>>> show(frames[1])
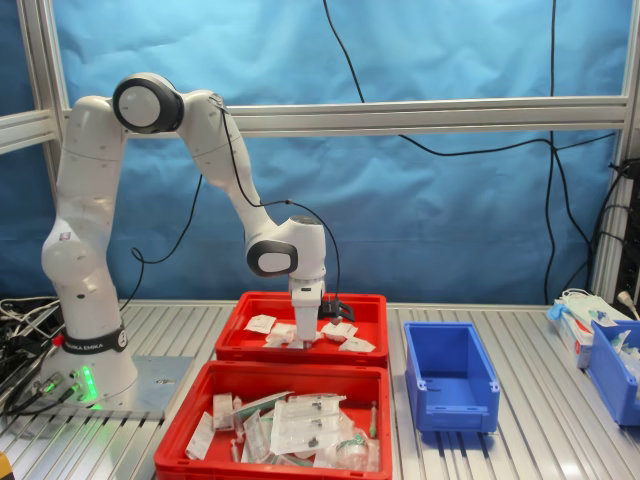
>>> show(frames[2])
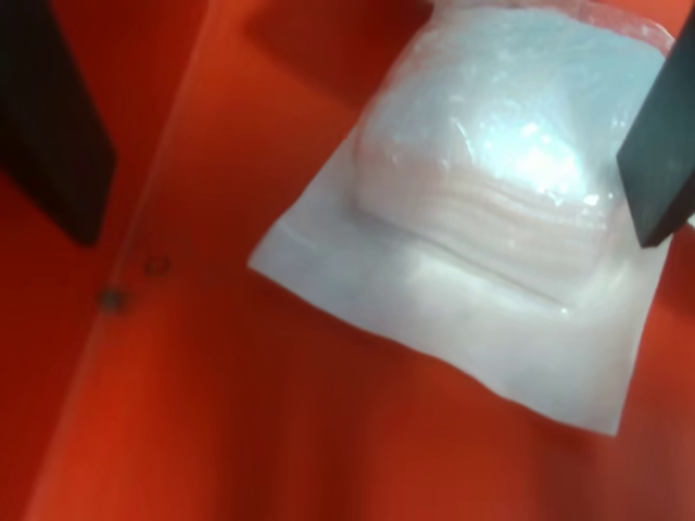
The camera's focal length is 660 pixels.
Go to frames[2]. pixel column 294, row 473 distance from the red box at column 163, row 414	2.6 cm
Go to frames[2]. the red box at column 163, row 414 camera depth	11.7 cm
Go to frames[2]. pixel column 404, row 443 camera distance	11.2 cm
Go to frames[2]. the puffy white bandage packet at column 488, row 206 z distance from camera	11.4 cm
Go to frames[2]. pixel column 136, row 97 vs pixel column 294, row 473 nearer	Pixel column 294, row 473
